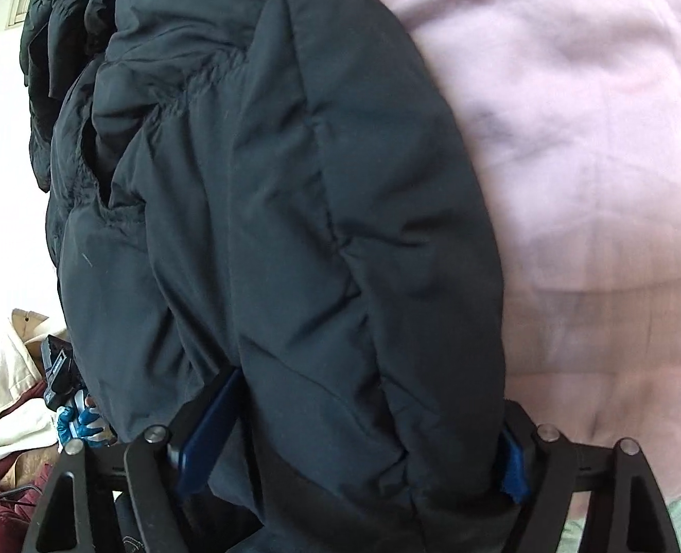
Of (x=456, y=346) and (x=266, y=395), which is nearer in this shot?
(x=456, y=346)

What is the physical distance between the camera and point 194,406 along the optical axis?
0.081m

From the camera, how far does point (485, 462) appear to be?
67 mm

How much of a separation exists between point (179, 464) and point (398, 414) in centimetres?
5.7

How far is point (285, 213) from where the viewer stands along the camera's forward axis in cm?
9.0

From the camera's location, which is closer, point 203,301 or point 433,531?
point 433,531

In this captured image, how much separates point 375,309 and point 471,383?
0.100ft

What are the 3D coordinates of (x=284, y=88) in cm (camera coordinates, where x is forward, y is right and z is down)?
(9.1, -1.9, -6.3)

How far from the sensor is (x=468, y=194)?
76 millimetres

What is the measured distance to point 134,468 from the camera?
0.168ft

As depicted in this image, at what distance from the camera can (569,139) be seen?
6.5 cm

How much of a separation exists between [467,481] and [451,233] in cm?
6.7

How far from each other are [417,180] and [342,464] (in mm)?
81

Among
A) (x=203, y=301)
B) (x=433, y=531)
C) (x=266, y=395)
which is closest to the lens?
(x=433, y=531)

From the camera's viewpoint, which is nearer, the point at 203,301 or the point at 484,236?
the point at 484,236

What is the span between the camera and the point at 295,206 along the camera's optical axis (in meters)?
0.090

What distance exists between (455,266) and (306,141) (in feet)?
0.187

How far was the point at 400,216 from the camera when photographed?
7.7cm

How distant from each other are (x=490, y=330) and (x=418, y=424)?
0.030 metres

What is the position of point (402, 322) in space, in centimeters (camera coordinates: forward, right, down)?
(7.4, 1.5, 1.1)

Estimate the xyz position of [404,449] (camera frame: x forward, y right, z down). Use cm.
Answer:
(7.5, 1.7, 4.6)

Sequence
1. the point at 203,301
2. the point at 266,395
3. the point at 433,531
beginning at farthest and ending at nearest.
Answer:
the point at 203,301
the point at 266,395
the point at 433,531

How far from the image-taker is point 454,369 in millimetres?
71
